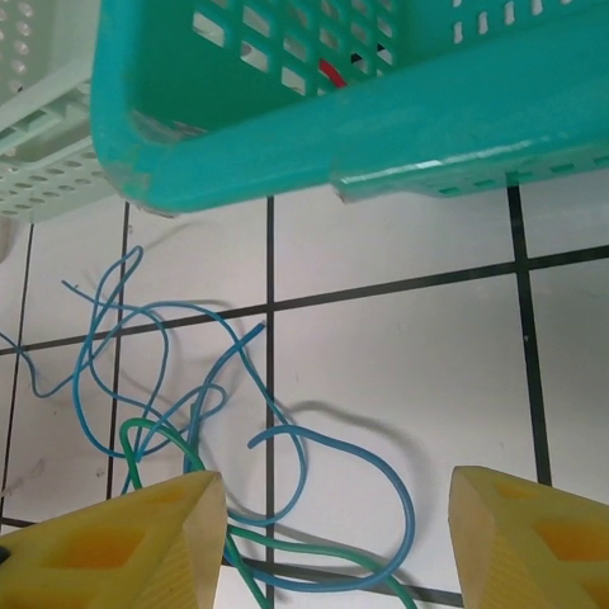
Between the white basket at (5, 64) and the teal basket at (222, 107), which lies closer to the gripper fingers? teal basket
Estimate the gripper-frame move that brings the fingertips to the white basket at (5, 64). left by 21.2 cm / up by 7.1 cm / forward by 29.2 cm
